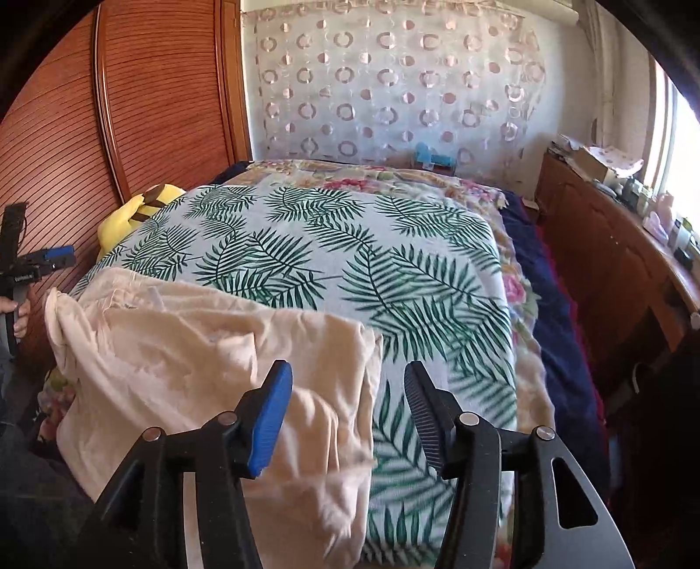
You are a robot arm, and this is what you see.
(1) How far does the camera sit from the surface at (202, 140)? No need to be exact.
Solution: 1.01 m
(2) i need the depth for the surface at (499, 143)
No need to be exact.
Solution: 1.55 m
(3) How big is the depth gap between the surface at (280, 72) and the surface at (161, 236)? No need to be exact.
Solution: 1.19 m
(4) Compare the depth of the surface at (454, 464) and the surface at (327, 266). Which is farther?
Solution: the surface at (327, 266)
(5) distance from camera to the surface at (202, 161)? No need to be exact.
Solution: 1.06 m
